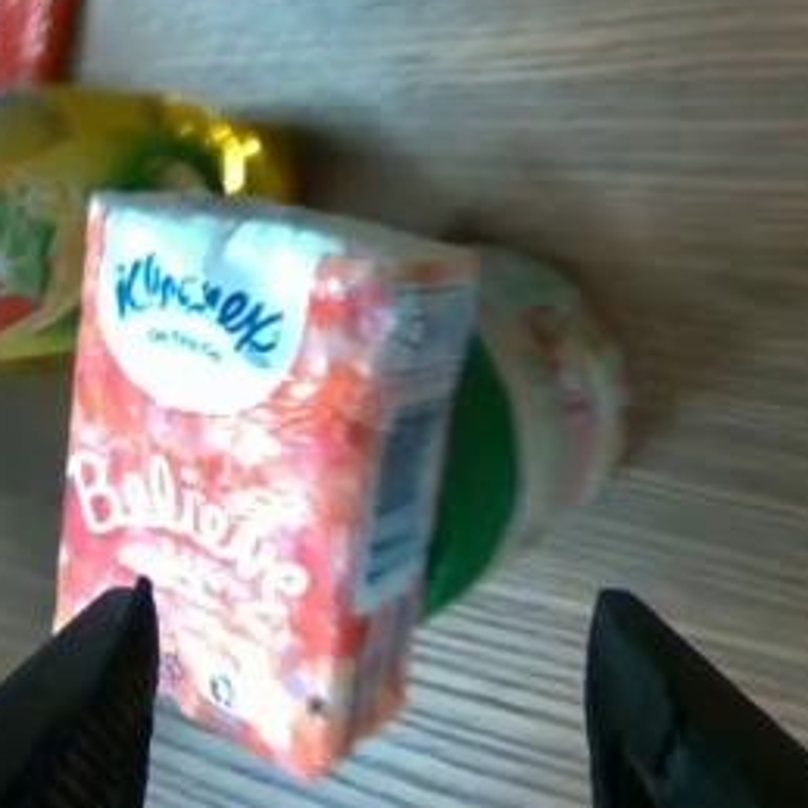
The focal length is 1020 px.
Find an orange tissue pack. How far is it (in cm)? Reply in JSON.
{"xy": [260, 472], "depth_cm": 13.4}
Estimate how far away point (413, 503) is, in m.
0.138
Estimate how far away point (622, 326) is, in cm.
21.9
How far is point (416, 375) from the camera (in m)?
0.131
